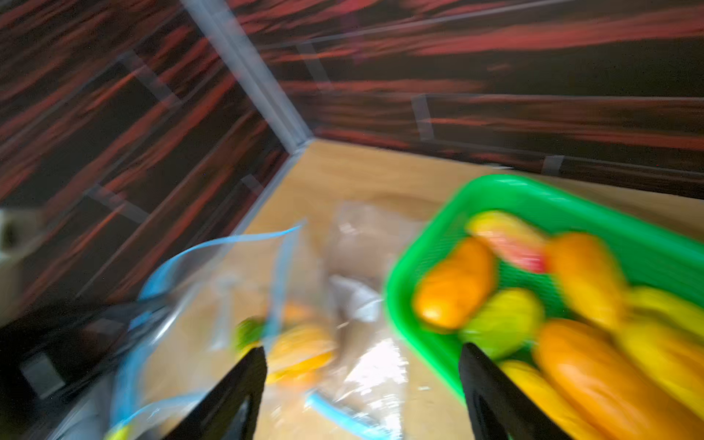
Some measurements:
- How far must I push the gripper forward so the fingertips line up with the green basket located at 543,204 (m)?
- Approx. 0.241 m
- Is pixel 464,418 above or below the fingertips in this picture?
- Below
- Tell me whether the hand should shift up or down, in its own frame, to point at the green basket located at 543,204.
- Down
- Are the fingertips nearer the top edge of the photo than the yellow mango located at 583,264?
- No
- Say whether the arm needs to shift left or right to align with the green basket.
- Right
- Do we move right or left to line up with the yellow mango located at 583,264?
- Right
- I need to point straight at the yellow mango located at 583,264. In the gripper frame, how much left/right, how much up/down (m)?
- Right by 0.260 m, down by 0.084 m
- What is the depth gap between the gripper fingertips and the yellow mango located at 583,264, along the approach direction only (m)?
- Approx. 0.171 m
